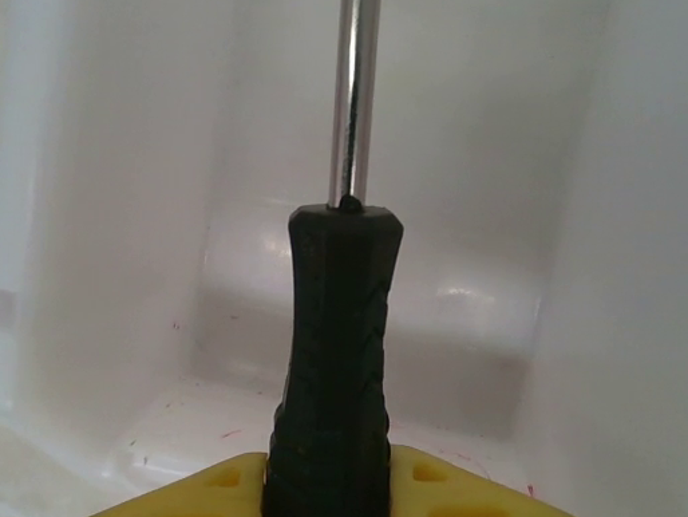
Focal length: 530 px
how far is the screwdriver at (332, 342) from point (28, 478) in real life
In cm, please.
15.7 centimeters
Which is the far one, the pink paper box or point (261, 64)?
no pink paper box in view
